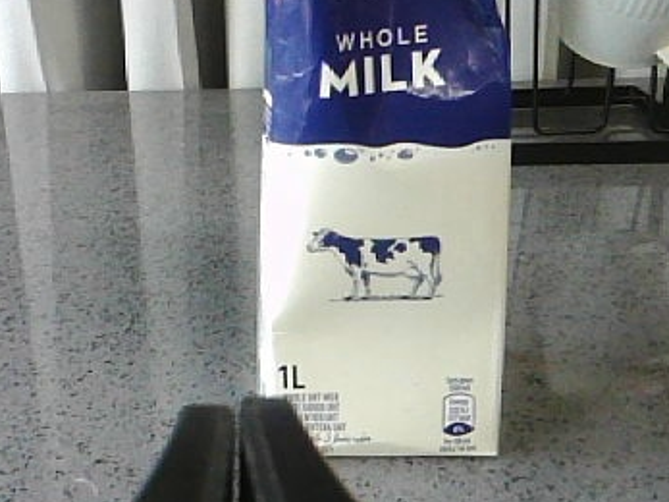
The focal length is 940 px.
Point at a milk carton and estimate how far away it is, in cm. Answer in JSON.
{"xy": [386, 74], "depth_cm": 25.4}
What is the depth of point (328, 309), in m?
0.280
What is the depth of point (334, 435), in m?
0.298
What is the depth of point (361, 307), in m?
0.280
